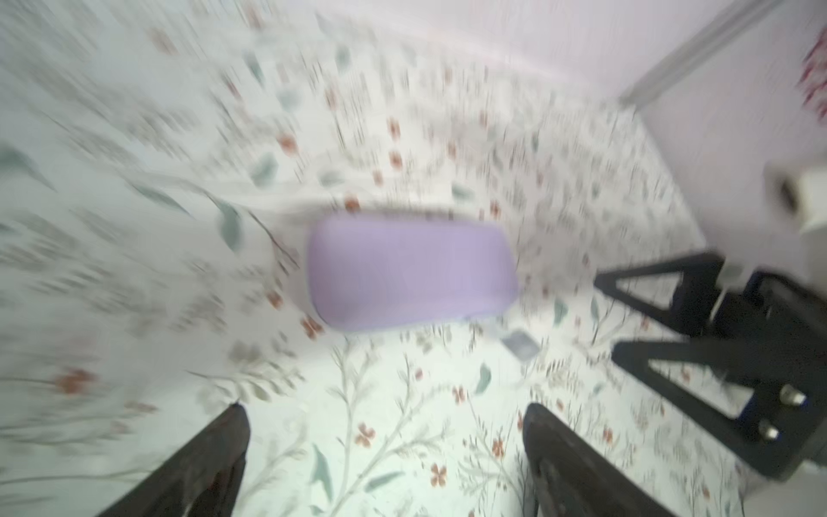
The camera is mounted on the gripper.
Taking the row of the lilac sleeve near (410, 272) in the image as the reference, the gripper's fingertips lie below it.
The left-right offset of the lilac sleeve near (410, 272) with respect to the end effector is 1.1 centimeters to the right.
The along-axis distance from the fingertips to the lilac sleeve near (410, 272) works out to 11.0 centimeters.
